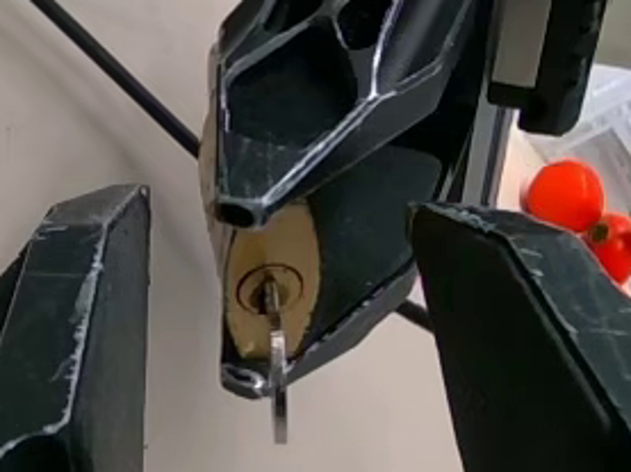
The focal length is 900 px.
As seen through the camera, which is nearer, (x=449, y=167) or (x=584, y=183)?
(x=449, y=167)

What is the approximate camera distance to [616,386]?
7.0 cm

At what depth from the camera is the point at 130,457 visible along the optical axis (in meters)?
0.08

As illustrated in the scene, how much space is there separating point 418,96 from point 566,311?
0.04 m

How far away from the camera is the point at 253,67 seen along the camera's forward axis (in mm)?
104

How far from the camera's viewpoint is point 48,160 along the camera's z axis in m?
0.24

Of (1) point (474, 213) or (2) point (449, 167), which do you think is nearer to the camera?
(1) point (474, 213)

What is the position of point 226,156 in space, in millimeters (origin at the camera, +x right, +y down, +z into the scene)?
(-9, -8, 93)

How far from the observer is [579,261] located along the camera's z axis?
0.08 metres

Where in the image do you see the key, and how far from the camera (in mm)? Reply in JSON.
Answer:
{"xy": [276, 354], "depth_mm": 111}

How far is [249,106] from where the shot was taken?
0.329ft

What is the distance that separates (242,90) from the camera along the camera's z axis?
102 millimetres

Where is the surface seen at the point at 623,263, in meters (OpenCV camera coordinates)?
(0.163, 0.013, 0.497)

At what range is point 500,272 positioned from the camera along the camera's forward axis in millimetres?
86

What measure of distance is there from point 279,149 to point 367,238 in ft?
0.18

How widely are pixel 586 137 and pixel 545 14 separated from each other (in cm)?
41.9
